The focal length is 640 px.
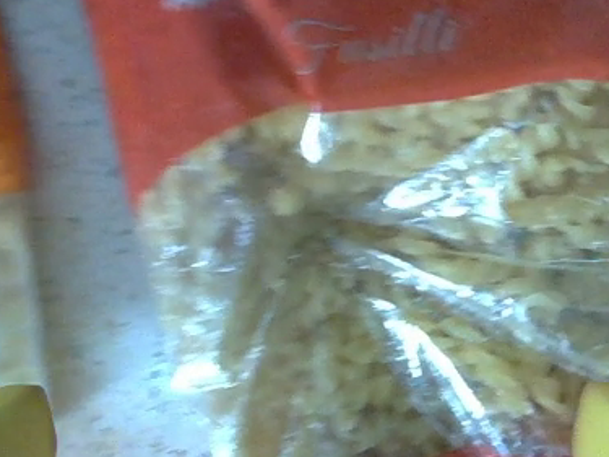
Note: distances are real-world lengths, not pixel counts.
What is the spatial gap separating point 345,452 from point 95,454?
0.094 meters

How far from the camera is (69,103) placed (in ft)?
0.582

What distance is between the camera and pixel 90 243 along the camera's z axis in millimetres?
189

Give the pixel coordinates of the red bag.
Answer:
(431, 28)

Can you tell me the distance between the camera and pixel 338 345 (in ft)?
0.520

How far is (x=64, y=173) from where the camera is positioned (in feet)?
0.604

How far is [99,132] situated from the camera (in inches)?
7.02

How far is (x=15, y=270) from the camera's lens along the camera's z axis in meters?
0.167

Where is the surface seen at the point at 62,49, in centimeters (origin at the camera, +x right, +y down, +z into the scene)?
(-6.7, -5.0, 17.3)

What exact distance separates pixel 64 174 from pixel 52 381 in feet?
0.227

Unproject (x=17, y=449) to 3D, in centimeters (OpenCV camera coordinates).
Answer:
(-3.8, 2.9, 8.5)

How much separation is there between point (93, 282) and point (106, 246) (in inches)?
0.50

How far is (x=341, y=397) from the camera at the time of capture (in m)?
0.160

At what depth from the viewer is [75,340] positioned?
20.1 cm
